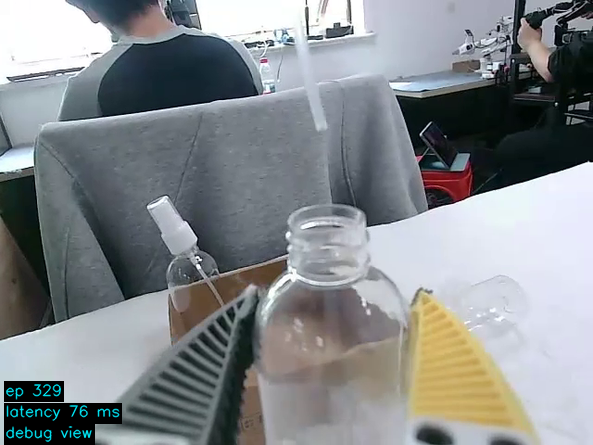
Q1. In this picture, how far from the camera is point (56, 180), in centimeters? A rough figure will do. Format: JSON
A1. {"result_cm": 49}

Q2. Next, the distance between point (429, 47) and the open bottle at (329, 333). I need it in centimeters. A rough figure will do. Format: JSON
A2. {"result_cm": 272}

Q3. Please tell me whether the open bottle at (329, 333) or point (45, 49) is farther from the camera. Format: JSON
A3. {"result": "point (45, 49)"}

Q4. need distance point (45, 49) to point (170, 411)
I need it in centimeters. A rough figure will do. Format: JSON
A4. {"result_cm": 221}

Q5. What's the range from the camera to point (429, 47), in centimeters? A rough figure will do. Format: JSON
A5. {"result_cm": 249}

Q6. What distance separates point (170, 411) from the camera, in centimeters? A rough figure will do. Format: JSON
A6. {"result_cm": 8}

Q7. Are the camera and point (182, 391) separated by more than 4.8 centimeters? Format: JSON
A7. {"result": true}

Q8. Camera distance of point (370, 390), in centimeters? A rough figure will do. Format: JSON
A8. {"result_cm": 11}

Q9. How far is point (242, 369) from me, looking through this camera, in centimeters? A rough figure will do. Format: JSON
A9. {"result_cm": 10}

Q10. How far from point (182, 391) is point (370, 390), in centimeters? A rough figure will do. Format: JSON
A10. {"result_cm": 5}

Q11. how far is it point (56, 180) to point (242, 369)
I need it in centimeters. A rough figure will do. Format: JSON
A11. {"result_cm": 48}

